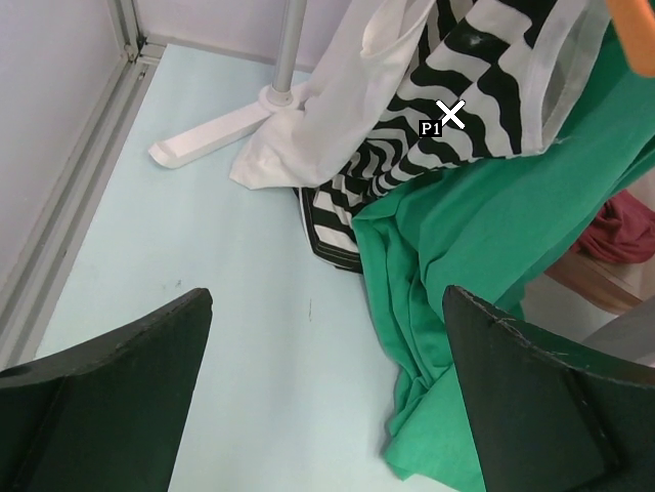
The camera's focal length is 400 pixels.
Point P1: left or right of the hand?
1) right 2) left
1)
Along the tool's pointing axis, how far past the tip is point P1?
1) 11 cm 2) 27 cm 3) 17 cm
3)
